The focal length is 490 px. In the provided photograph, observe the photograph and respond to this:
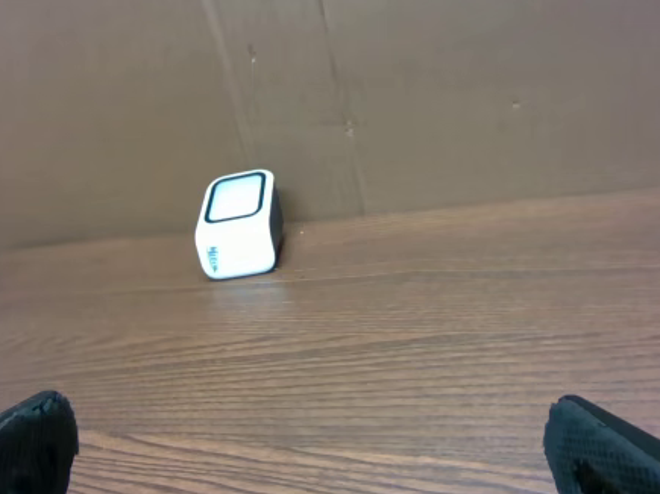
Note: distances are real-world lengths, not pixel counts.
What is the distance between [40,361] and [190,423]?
0.755 feet

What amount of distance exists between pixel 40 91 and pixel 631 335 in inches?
31.22

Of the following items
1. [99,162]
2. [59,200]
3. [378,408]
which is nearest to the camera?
[378,408]

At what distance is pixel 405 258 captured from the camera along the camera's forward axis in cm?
52.6

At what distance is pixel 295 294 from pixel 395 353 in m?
0.149

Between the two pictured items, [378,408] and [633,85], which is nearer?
[378,408]

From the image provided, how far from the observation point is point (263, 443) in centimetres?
33.8

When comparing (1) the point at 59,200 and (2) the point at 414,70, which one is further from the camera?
(1) the point at 59,200

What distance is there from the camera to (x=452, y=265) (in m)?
0.490

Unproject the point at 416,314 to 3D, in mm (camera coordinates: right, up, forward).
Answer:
(75, -59, 433)

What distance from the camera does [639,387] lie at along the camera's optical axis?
0.313 m

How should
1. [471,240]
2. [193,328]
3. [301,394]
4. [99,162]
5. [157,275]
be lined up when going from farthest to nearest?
[99,162] > [157,275] > [471,240] > [193,328] > [301,394]

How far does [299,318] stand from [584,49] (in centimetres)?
39.4

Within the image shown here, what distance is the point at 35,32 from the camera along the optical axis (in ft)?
2.175

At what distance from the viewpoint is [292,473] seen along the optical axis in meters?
0.311

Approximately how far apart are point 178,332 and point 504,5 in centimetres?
46.7

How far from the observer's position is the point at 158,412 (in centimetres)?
38.8

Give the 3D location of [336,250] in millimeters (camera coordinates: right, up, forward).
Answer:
(7, -4, 576)

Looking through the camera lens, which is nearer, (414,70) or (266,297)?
(266,297)

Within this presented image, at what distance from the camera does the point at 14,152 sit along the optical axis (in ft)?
2.573

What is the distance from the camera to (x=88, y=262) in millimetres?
719

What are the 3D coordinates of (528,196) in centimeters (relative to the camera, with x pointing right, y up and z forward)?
(23.4, 6.0, 58.6)

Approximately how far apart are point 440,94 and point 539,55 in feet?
0.349
